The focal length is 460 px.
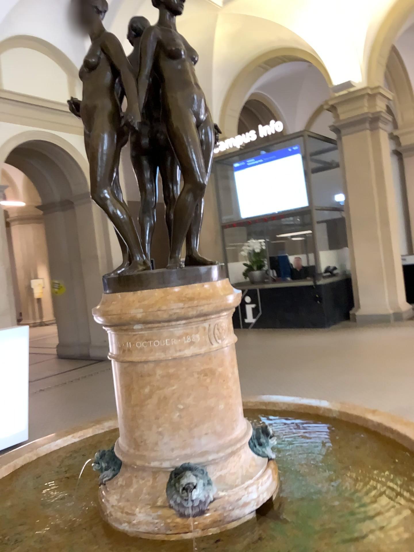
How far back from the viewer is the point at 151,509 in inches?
55.7

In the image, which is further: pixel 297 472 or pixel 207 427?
pixel 297 472

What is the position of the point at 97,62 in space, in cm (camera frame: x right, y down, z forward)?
(-37, -71, 155)

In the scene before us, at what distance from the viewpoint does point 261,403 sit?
97.3 inches

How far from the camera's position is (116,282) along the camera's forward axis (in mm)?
1542

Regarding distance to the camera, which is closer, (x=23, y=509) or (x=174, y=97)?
(x=174, y=97)

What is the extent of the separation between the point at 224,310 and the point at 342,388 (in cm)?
138

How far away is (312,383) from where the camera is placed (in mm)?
2791

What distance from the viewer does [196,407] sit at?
148cm

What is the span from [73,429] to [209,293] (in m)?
1.34

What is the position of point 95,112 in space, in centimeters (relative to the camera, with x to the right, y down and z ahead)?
(-38, -54, 153)

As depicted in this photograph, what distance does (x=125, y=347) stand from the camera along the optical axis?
1506 mm

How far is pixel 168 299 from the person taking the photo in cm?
144

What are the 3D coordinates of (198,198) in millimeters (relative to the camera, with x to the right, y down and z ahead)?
(-32, -256, 1555)

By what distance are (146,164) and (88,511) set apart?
4.41ft

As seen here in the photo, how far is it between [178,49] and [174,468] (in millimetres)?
1356

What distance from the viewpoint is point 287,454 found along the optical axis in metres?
1.81

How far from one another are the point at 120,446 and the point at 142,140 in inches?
44.2

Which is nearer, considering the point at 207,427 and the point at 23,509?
the point at 207,427

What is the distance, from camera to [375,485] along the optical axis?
5.64 feet

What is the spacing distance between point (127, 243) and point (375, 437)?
1.35 m
